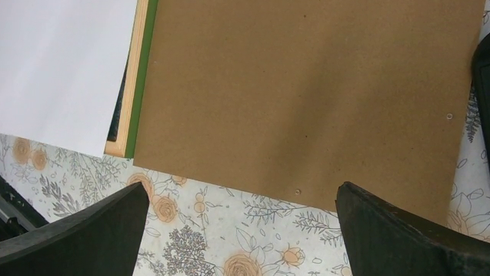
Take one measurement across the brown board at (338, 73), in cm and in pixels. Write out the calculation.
Real size ~ 30.0 cm
Opposite edges: (153, 44), (468, 94)
Size in pixels = sqrt((468 - 153)**2 + (94 - 44)**2) = 319 px
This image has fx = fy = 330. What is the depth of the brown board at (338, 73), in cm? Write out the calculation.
Distance = focal length * real size / size in pixels = 330 * 30.0 / 319 = 31.0 cm
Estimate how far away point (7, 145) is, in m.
0.474
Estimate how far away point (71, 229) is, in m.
0.090
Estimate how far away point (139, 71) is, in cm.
35.8
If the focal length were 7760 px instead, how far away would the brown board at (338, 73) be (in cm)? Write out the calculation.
Distance = focal length * real size / size in pixels = 7760 * 30.0 / 319 = 729.8 cm
